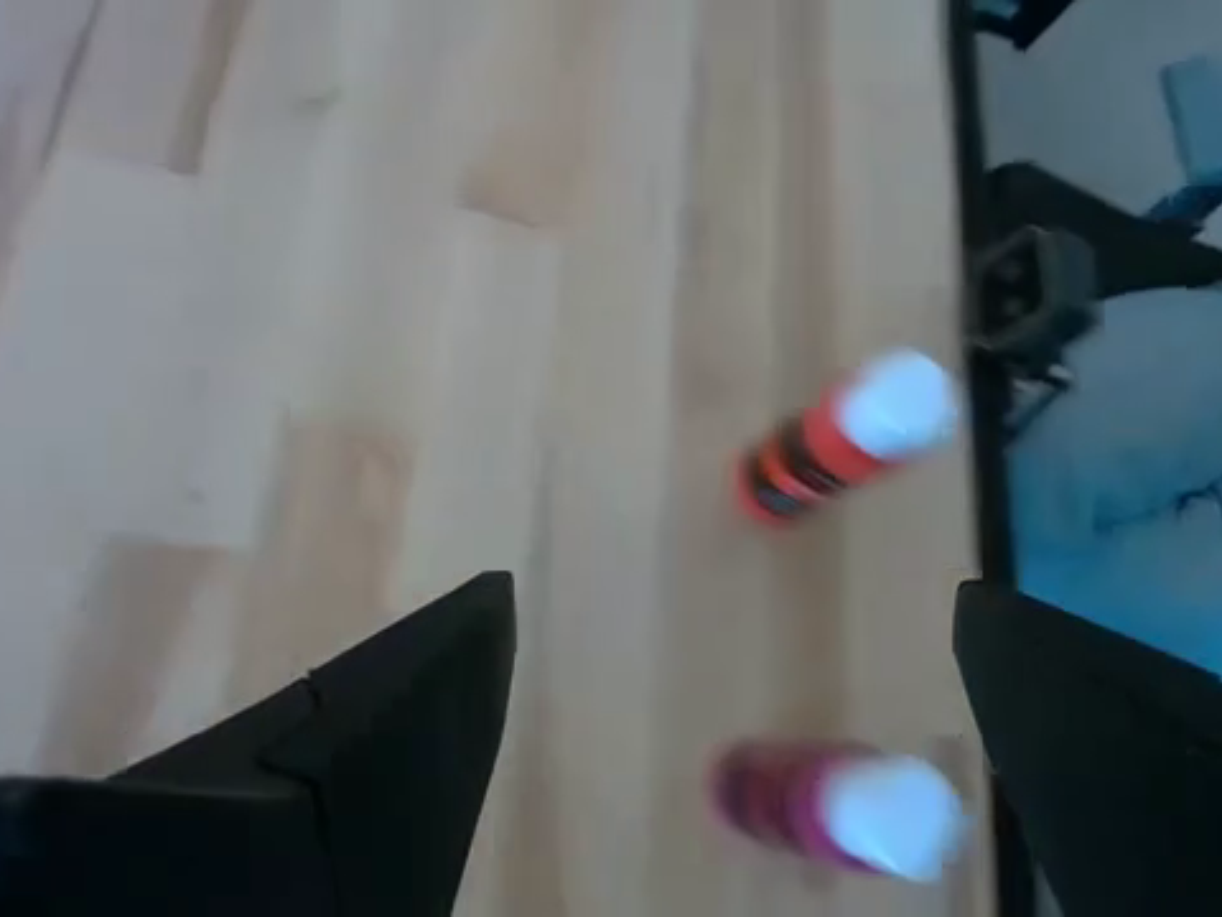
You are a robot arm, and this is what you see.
If one arm comes in from the left edge of the photo and another from the right, which arm is farther from the pink paint bottle @ (841, 803), left or right?
left

If objects were handed over in order from the top of the image to the bottom, which of the orange paint bottle @ (879, 419) or the pink paint bottle @ (841, 803) would be handed over first?
the orange paint bottle

If you scatter-plot the objects' pixel coordinates on matplotlib's default y-up axes without inverting them, which of the orange paint bottle @ (879, 419) or the pink paint bottle @ (841, 803) is plotted lower?
the orange paint bottle

